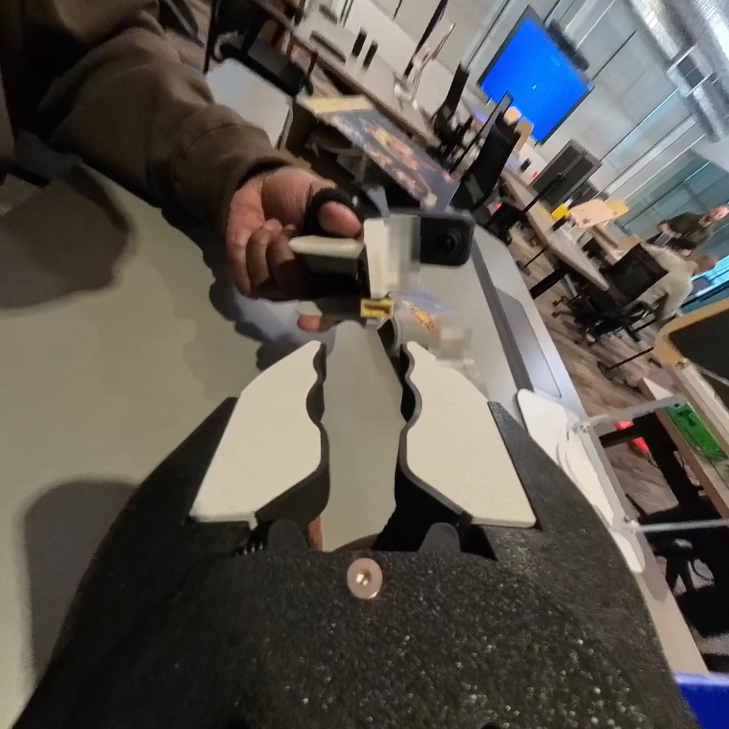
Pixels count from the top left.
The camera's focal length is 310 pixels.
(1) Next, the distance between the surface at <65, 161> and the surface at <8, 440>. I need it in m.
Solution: approx. 0.270 m
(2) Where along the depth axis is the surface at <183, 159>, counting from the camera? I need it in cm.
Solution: approx. 24.9 cm
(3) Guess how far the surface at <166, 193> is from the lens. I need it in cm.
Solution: approx. 28.0 cm
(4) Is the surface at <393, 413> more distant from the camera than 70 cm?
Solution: no
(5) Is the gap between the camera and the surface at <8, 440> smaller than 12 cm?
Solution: no
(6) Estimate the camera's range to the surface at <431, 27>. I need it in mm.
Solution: approx. 2531 mm
